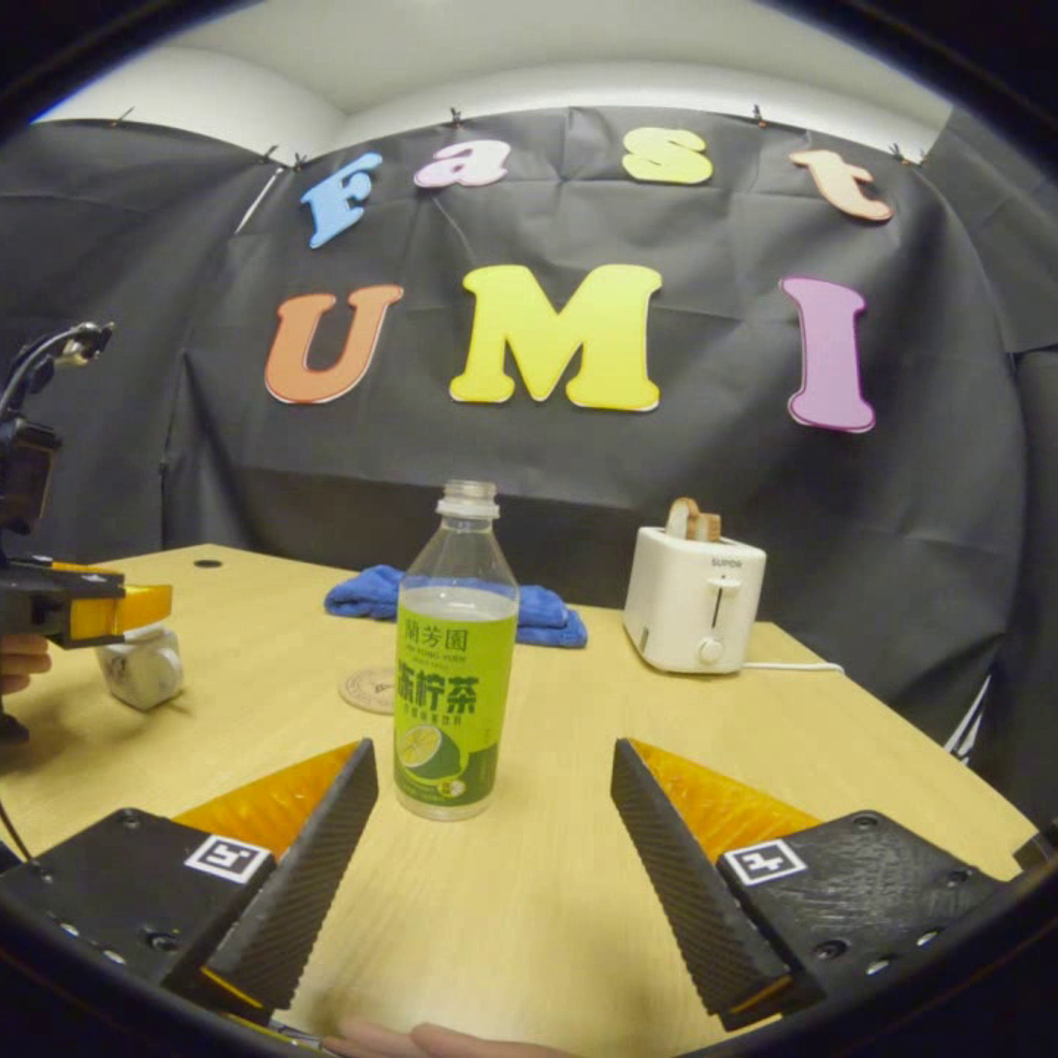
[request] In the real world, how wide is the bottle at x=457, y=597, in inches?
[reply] 2.1
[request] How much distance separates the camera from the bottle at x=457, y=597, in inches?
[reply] 8.0
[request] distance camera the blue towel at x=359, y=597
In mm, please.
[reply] 592
